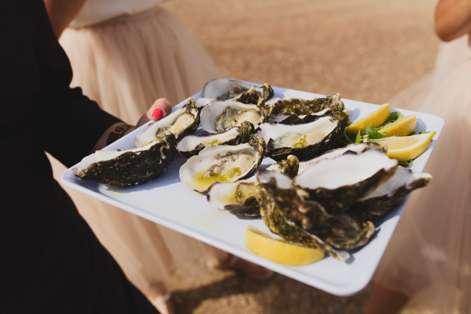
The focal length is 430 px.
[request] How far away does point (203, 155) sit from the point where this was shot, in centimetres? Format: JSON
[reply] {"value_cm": 52.4}
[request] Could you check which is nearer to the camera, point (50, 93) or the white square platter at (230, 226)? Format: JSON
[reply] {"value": "white square platter at (230, 226)"}
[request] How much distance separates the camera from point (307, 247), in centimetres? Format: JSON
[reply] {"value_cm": 37.5}
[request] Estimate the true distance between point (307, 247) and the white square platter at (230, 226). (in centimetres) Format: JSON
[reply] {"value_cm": 8.4}
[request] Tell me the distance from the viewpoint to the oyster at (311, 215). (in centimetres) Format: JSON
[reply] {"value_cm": 37.8}
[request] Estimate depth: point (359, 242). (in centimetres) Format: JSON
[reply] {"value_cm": 37.5}
